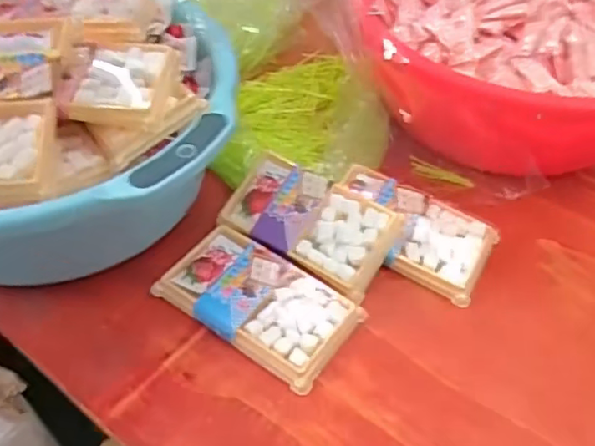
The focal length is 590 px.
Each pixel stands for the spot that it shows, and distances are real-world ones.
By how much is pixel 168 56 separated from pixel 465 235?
0.26 metres

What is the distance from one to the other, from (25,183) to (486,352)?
12.83 inches

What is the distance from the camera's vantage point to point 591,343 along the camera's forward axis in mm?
409

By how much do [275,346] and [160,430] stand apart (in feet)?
0.30

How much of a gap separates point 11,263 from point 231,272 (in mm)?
156

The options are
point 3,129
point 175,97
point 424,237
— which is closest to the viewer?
point 3,129

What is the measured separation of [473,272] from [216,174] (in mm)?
230

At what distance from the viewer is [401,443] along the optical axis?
14.45 inches

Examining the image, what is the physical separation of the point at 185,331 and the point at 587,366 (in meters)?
0.28

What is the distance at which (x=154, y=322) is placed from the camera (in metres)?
0.43

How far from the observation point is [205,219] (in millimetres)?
490

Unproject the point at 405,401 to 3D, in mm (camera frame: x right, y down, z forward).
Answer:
(72, 118, 388)

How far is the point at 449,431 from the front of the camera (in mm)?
375

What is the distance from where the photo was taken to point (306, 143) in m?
0.53

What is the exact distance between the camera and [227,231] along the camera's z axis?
1.518ft

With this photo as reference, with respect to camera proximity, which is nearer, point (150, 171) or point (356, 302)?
point (150, 171)

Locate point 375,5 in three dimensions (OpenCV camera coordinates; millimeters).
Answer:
(76, -210, 565)

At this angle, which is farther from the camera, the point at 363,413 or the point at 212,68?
the point at 212,68

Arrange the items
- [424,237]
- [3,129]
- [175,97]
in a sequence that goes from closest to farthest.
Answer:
[3,129] < [175,97] < [424,237]

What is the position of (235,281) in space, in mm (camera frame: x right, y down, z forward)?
(-45, 42, 430)

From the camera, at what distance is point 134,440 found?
0.37m

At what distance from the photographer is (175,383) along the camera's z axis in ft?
1.30

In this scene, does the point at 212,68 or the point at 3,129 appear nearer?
the point at 3,129
